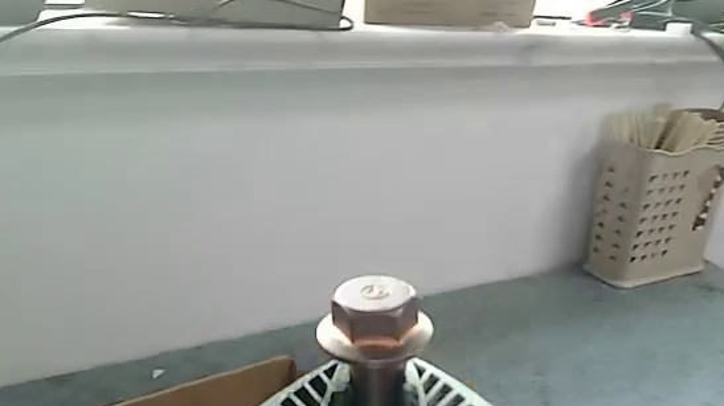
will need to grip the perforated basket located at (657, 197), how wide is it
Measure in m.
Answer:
0.144
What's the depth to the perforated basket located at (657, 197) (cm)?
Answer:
63.5
